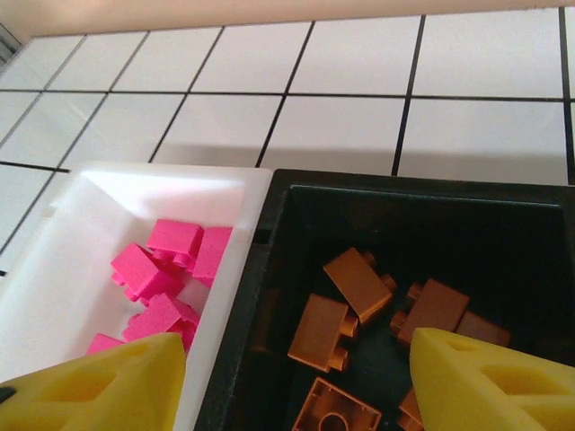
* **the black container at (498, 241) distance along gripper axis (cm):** 6.0
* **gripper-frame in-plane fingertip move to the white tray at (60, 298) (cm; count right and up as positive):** -12.0, -4.6
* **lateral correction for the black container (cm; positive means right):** 8.6
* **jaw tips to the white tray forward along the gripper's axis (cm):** 7.6
